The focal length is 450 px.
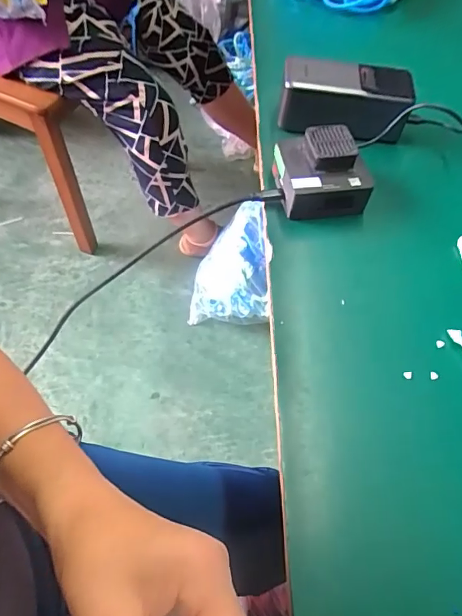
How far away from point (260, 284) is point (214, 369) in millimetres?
253

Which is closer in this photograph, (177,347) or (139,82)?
(139,82)

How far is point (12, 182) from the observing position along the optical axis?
142.2 centimetres

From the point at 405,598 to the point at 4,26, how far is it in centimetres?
109.2

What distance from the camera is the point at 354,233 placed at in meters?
0.44

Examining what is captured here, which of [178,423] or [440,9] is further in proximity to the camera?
[178,423]

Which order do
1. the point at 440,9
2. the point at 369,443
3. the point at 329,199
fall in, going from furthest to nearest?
1. the point at 440,9
2. the point at 329,199
3. the point at 369,443

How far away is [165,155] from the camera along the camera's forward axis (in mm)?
1005

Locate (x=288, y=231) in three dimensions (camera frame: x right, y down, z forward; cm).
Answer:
(5.3, -6.9, 42.5)

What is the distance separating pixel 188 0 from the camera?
1698 millimetres

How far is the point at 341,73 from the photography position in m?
0.47

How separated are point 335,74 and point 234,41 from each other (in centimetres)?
139.7

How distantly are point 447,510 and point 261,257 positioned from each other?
79.8 cm

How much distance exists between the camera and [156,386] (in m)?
1.11

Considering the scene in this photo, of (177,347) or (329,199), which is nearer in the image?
(329,199)

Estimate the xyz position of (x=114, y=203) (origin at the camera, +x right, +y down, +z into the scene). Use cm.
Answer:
(-34.7, -30.8, 139.0)

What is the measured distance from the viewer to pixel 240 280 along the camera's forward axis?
1.08 metres

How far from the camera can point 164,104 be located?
3.220 feet

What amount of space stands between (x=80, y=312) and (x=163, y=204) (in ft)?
1.19

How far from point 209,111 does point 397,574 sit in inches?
53.14

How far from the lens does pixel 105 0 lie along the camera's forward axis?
97.8cm

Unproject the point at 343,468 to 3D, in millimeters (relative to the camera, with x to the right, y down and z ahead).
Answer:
(80, 114, 312)

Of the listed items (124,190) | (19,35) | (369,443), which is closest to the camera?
(369,443)
